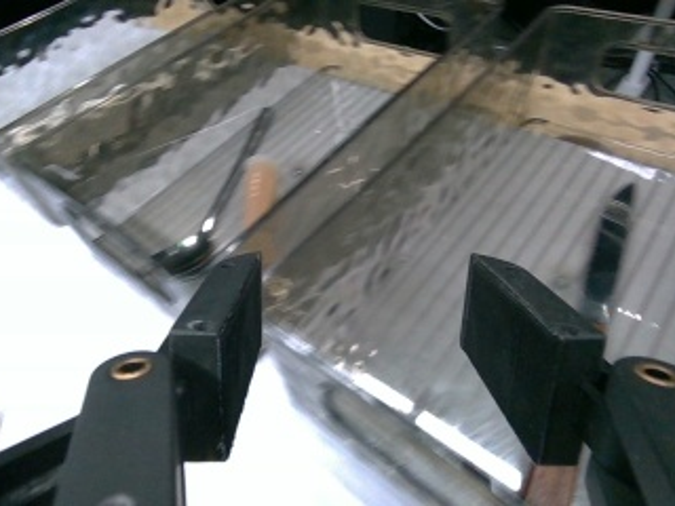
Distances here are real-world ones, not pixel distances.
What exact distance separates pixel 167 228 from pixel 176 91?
9.2 centimetres

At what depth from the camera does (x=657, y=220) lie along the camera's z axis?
255mm

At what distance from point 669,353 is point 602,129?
15.2 cm

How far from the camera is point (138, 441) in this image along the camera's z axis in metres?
0.051

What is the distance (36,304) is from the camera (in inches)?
10.41

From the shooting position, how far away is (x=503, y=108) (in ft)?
0.917

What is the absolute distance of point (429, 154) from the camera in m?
0.222

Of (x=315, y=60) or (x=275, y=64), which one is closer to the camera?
(x=275, y=64)

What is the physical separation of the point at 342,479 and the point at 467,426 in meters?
0.057

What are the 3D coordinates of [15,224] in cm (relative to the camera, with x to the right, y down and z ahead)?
(-23.1, -2.0, 31.6)

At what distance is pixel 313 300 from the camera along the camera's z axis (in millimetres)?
193

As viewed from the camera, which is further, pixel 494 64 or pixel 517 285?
pixel 494 64

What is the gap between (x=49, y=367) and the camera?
23.6cm

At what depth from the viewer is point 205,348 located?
6.9cm

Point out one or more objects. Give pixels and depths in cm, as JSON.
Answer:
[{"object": "spoon", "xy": [209, 226], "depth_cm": 28.9}, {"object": "knife", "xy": [610, 247], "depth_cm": 24.7}]

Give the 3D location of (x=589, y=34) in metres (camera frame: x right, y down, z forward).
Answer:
(0.146, -0.127, 0.271)

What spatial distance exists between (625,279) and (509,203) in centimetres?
7.3

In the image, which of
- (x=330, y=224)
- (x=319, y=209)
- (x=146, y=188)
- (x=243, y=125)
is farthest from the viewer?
(x=243, y=125)
